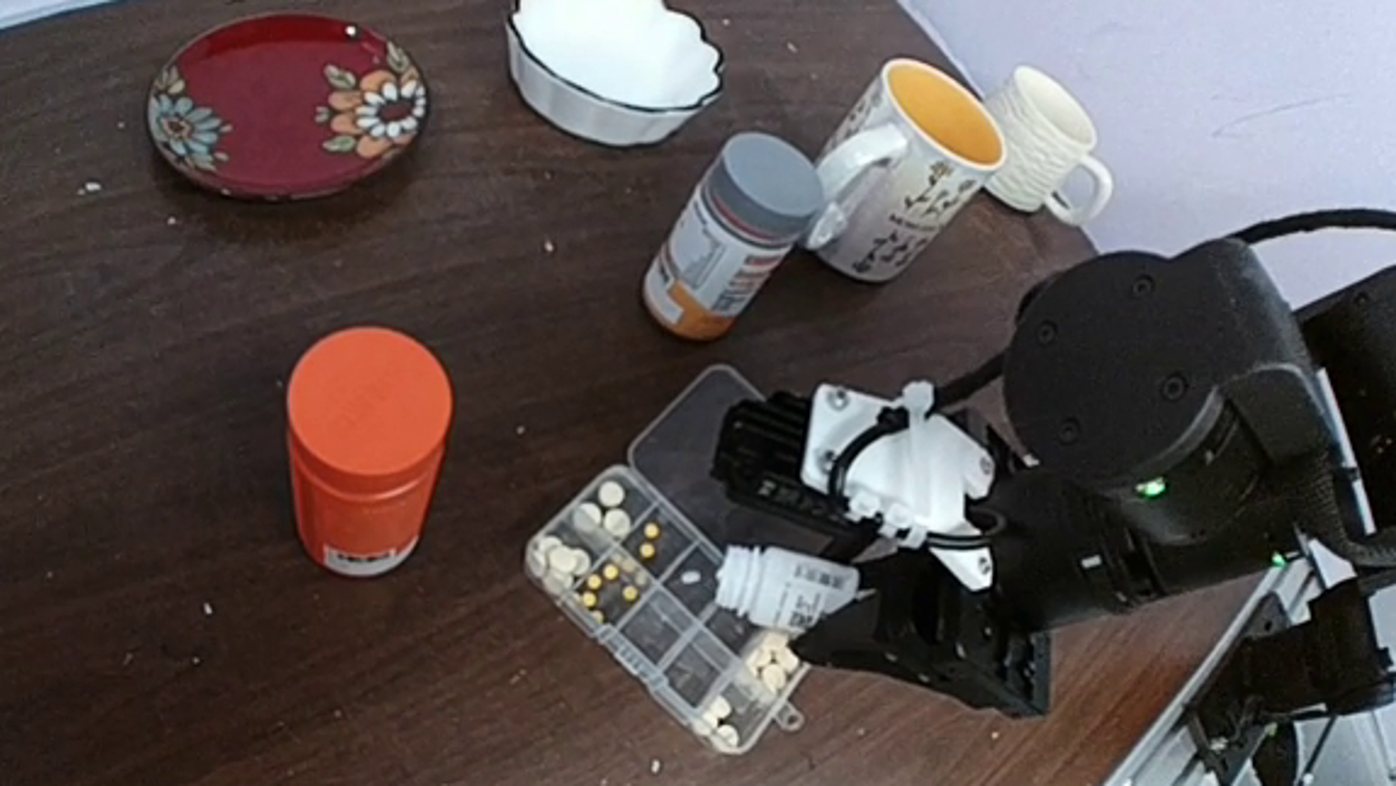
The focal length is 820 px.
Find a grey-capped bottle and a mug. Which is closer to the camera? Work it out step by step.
Grey-capped bottle: pixel (728, 229), depth ≈ 35.6 cm
Mug: pixel (905, 169), depth ≈ 41.1 cm
Depths: 35.6 < 41.1
Closer: grey-capped bottle
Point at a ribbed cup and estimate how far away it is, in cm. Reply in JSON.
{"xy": [1047, 137], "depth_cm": 55.6}
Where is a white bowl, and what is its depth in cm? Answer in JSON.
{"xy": [614, 54], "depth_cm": 49.6}
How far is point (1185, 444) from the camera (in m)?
0.147
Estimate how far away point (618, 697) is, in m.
0.338
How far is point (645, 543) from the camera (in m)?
0.369
